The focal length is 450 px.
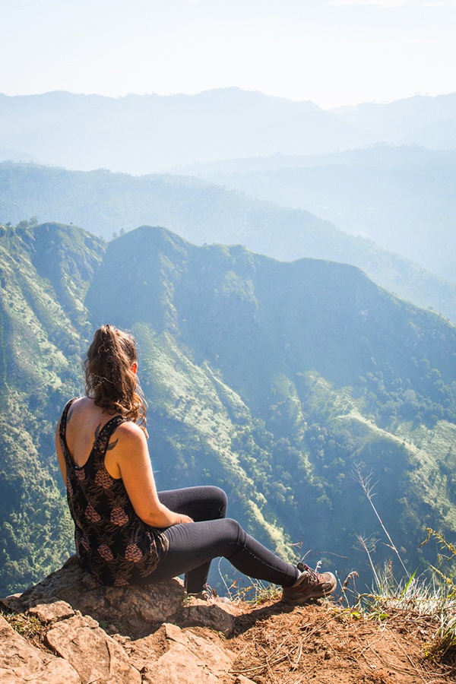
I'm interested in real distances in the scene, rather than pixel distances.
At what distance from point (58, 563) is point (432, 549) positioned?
4803cm

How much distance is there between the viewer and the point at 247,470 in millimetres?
79312

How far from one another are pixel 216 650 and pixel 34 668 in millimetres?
1252

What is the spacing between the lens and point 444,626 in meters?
3.04

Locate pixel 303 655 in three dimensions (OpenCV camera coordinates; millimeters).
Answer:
(496, 2058, 2949)

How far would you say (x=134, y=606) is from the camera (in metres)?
3.18

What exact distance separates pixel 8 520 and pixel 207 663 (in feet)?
201

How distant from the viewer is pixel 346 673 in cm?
275

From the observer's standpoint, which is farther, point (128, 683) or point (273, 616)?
point (273, 616)

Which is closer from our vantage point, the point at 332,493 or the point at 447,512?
the point at 447,512

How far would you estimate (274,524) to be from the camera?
2825 inches

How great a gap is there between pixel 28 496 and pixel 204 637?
203 ft

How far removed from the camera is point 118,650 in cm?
269

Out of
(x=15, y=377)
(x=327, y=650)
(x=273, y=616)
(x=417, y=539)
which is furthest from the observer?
(x=15, y=377)

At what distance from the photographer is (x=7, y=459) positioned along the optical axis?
2409 inches

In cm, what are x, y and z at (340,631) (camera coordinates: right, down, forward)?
(79, 205, 319)

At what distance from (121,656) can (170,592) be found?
2.86 ft

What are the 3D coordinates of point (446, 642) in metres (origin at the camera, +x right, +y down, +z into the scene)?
(1.39, 1.91, 2.86)

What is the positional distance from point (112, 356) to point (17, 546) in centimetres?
5979

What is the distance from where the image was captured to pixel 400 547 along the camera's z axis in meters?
59.9

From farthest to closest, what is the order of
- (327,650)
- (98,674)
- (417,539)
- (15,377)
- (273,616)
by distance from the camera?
1. (15,377)
2. (417,539)
3. (273,616)
4. (327,650)
5. (98,674)

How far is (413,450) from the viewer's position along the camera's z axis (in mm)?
74750

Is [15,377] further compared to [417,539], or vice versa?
[15,377]
